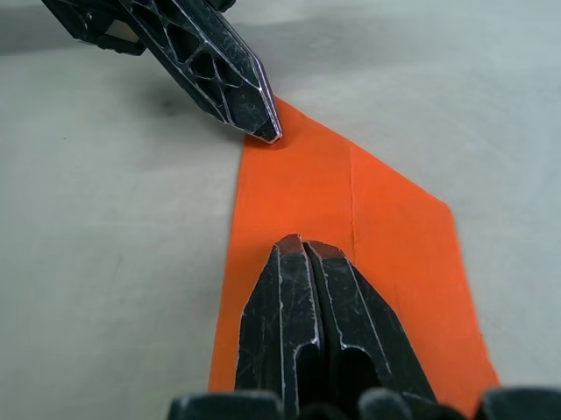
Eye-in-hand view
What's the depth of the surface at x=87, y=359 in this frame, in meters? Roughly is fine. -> 0.09 m
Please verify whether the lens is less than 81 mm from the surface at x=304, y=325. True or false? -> true
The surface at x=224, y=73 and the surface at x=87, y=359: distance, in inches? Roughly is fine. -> 4 in
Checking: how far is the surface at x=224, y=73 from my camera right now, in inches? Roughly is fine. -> 5 in
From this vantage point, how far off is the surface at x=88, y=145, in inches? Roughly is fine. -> 5 in
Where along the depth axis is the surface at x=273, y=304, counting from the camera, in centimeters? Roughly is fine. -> 6 cm
